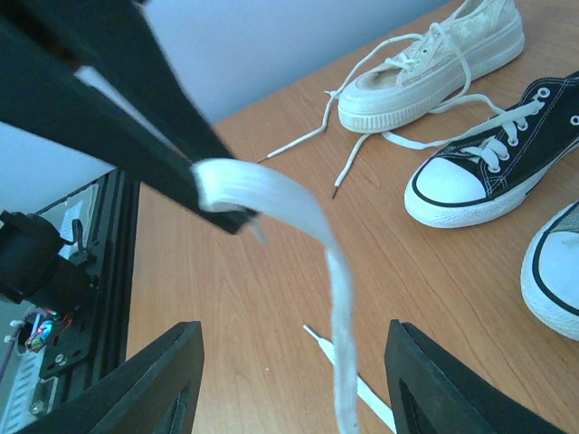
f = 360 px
**how far ahead of the gripper tips is the cream shoe at (434, 63) along its axis
Give it in centimetres. Digits only.**
37.2

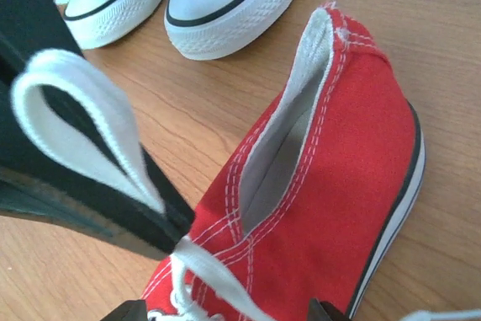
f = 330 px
**how far ahead of the gripper tips is the red shoe at (331, 195) along its axis
Give it in centimetres. Digits only.**
4.1

